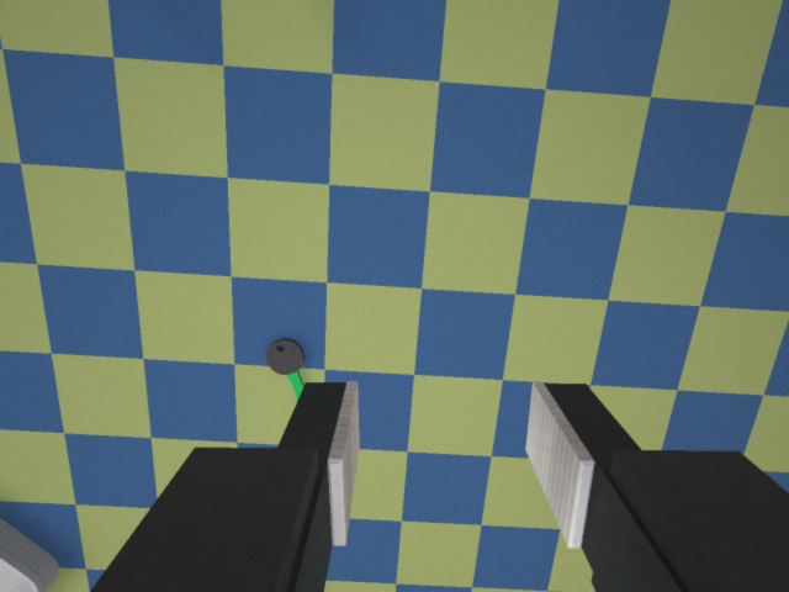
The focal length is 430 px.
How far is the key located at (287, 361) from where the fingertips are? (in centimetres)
14.2
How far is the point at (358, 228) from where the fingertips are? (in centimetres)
12.9
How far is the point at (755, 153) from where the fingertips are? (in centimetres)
20.9
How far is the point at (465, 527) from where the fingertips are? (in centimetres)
19.5
